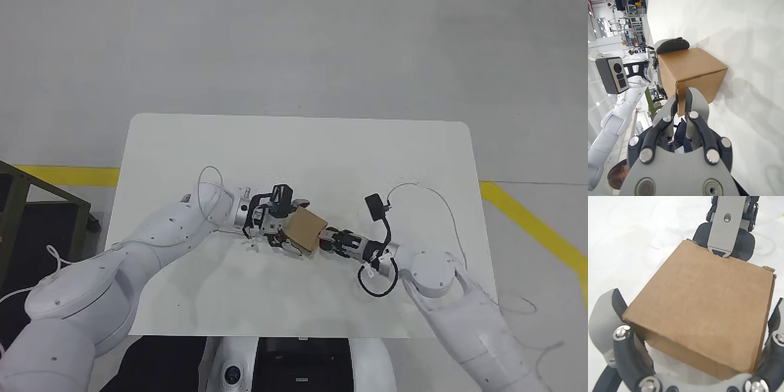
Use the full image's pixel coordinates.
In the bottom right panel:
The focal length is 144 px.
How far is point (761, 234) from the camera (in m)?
0.290
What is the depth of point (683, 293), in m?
0.093
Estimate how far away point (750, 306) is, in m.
0.092
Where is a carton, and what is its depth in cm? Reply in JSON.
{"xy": [704, 300], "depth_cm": 9.1}
